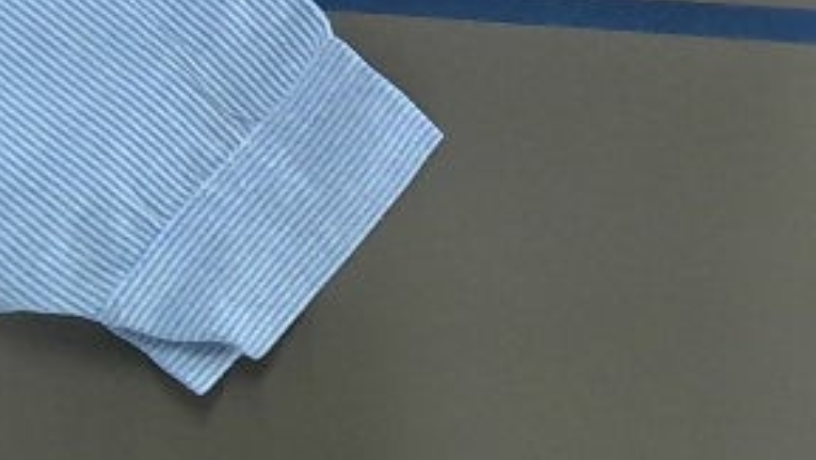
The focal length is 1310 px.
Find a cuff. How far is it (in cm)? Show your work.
Location: (326, 162)
Edges: (156, 361), (391, 86)
Size in pixels = √((391 - 156)² + (361 - 86)²) = 362 px
Actual size ≈ 10.3 cm
Depth = focal length × actual size / size in pixels = 1310 × 10.3 / 362 = 37.3 cm
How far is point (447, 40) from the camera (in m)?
0.379
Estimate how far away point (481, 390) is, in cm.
37.3
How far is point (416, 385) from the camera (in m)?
0.374
